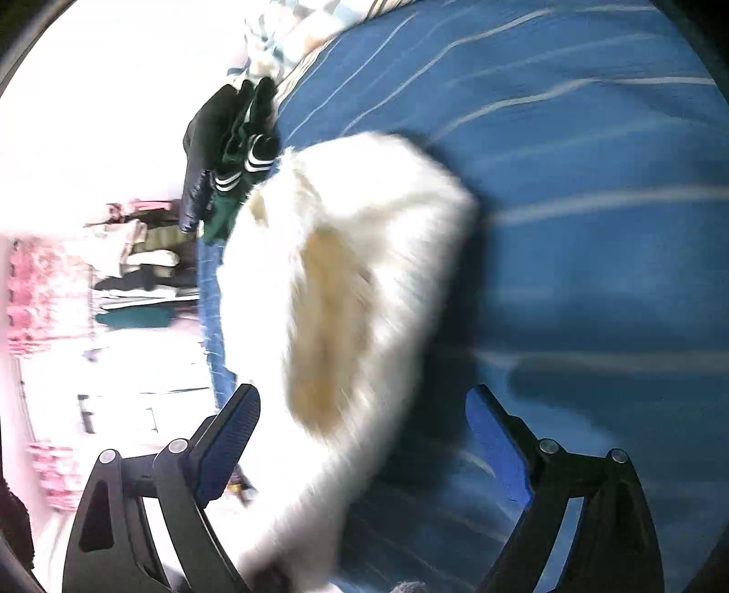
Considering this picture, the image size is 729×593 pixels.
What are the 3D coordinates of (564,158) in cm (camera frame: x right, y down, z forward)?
(12.5, -9.5, 12.6)

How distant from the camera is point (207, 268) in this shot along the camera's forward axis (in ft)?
2.74

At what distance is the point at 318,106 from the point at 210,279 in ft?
2.15

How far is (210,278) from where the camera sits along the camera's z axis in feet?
2.59

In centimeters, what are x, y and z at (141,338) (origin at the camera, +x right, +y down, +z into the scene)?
(-168.5, 21.3, 162.7)

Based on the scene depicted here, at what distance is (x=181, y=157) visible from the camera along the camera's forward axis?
1234mm

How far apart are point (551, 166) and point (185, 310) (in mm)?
2142

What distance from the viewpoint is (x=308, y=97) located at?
0.34 meters

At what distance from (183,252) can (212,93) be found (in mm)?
1203

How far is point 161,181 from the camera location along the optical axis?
4.547 feet

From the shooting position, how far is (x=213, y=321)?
0.80 metres

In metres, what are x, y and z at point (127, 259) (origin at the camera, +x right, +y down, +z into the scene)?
(-1.572, -0.330, 1.360)

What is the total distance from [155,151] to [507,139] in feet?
5.86

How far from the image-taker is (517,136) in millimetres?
147

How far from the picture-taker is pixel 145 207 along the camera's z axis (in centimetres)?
152.4

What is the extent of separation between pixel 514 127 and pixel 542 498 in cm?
20.9

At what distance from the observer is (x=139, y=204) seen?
1492mm
